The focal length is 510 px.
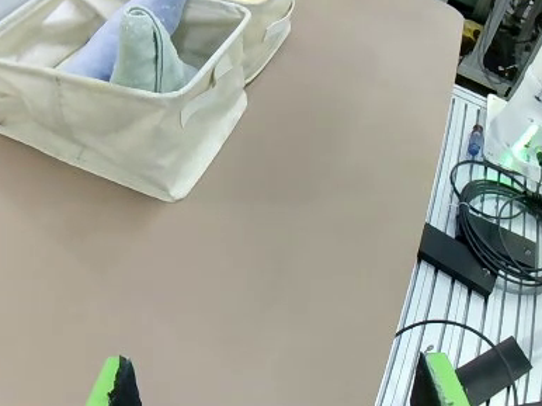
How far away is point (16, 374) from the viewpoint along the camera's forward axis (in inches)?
15.58

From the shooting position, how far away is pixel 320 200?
589 millimetres

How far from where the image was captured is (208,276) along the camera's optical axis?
49.9cm

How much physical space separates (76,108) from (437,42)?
0.690 metres

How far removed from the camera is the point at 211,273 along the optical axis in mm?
501

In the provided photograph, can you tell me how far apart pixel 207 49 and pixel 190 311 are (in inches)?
13.74

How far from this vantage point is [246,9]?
583 mm

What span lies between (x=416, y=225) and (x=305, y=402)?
0.262 metres

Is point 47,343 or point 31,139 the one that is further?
point 31,139

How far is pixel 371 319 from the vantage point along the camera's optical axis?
1.637 ft

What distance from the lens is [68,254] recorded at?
19.03 inches

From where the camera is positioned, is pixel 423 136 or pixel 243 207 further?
pixel 423 136

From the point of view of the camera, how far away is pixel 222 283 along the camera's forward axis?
49.7 centimetres

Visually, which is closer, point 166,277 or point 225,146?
point 166,277

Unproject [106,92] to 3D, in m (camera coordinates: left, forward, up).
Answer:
(0.156, 0.458, 0.106)

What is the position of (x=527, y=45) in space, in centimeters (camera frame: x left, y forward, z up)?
(-145.4, 255.4, 90.8)

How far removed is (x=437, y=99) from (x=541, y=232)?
0.317 meters

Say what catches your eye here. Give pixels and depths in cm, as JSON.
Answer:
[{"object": "mounting plate", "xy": [504, 239], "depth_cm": 78.8}]
